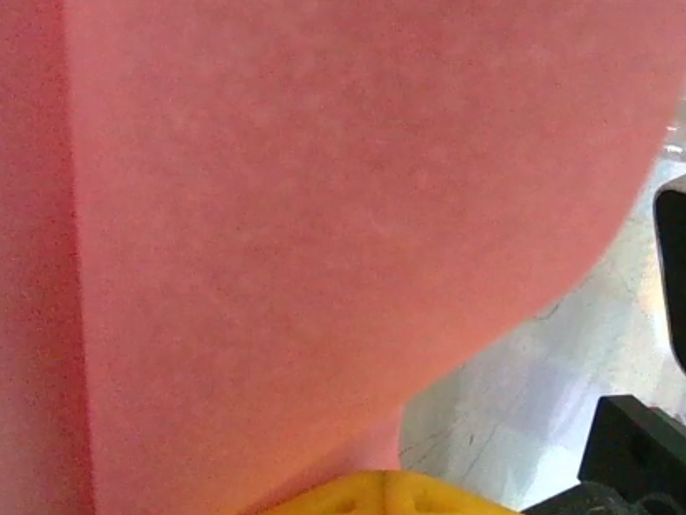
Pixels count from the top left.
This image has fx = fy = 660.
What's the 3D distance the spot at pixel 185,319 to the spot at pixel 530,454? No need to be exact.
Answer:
They're about 15 centimetres apart.
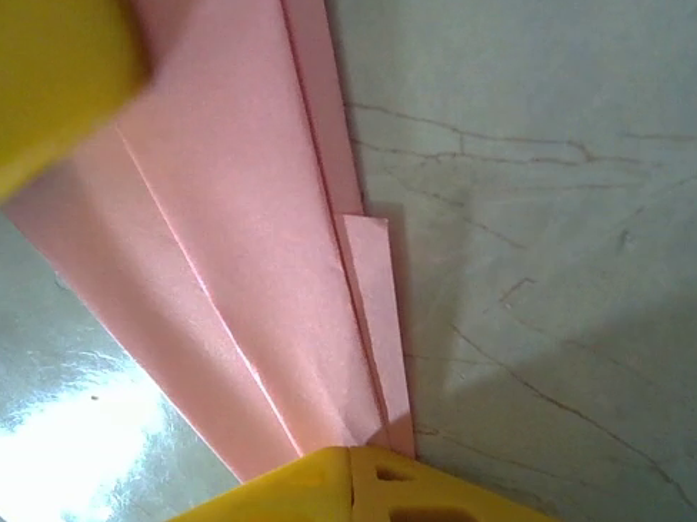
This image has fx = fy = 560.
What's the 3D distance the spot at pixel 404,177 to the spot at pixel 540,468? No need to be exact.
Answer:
They're about 4 centimetres apart.
